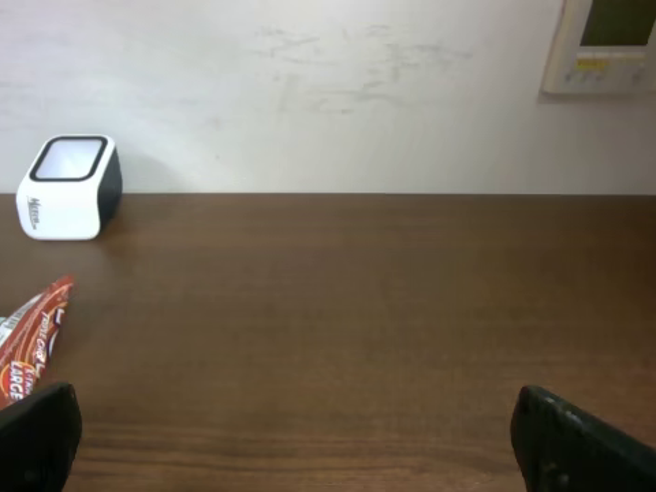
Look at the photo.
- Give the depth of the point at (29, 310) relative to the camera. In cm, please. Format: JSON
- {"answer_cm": 33.8}
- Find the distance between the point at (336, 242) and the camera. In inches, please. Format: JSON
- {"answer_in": 20.1}
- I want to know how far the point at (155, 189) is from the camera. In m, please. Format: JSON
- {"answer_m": 0.613}
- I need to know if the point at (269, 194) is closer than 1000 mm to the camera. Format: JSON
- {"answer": true}
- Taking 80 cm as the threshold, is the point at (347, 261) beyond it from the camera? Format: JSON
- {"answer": false}
